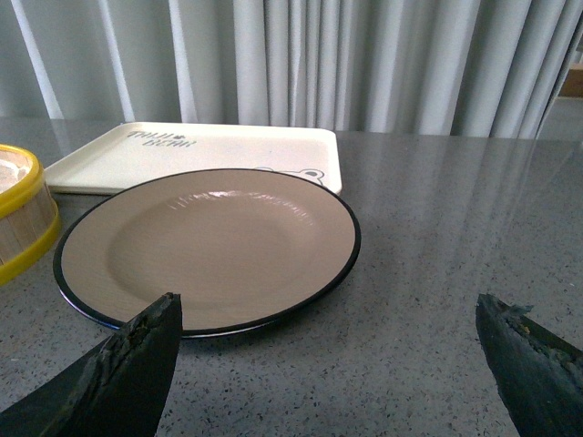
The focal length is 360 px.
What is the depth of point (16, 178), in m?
0.368
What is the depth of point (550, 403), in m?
0.074
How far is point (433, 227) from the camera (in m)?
0.387
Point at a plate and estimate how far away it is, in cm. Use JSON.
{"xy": [251, 243], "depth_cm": 31.8}
